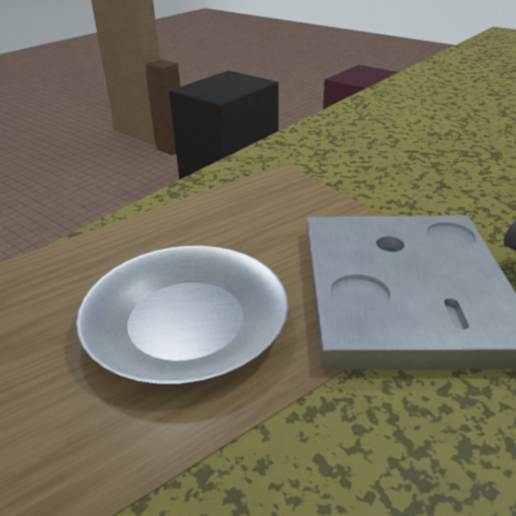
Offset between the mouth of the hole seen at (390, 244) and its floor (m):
0.014
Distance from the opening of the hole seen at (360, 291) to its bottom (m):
0.004
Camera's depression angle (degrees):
35
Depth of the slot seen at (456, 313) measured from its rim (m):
0.007
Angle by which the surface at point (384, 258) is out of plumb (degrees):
90
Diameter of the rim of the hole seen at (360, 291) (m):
0.051
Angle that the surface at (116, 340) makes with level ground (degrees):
25
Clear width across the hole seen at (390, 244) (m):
0.027
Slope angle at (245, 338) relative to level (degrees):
25
